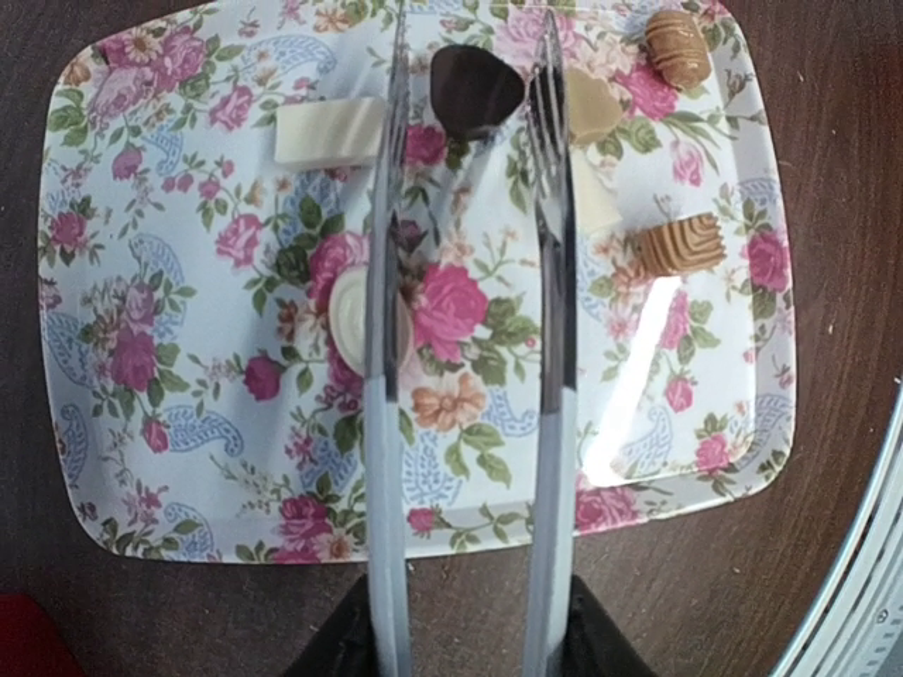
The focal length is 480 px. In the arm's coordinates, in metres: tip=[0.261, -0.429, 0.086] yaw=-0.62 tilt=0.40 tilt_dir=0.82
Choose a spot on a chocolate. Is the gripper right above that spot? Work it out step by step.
Chocolate: at (679, 52)
Spot straight below the gripper: (457, 495)
Offset right in the image ≈ 0.082 m
Offset up in the image ≈ 0.167 m
Image right, in the arm's axes = (cos(yaw), sin(yaw)) = (cos(-0.62), sin(-0.62)) = (0.814, -0.581)
Image up, in the arm's axes = (-sin(yaw), cos(yaw)) = (0.581, 0.814)
Move = offset right × image right + offset up × image up = 0.082 × (0.814, -0.581) + 0.167 × (0.581, 0.814) = (0.164, 0.088) m
New position = tip + move = (0.261, -0.429) + (0.164, 0.088) = (0.425, -0.341) m
Distance to move = √(0.164² + 0.088²) = 0.186 m
Lined up (within 0.02 m)? 0.186 ≥ 0.02, so no
